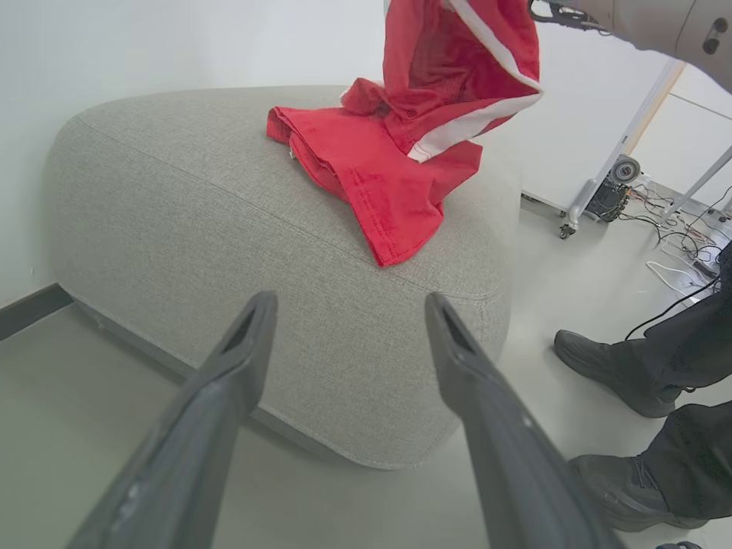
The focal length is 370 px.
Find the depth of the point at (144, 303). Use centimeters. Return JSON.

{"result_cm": 42}

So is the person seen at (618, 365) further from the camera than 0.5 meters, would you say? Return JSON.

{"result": true}

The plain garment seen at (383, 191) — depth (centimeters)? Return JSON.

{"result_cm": 35}

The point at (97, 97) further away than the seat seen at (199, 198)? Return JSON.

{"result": true}

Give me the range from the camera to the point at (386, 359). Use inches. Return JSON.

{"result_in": 14}

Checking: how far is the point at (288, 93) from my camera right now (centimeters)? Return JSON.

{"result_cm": 67}

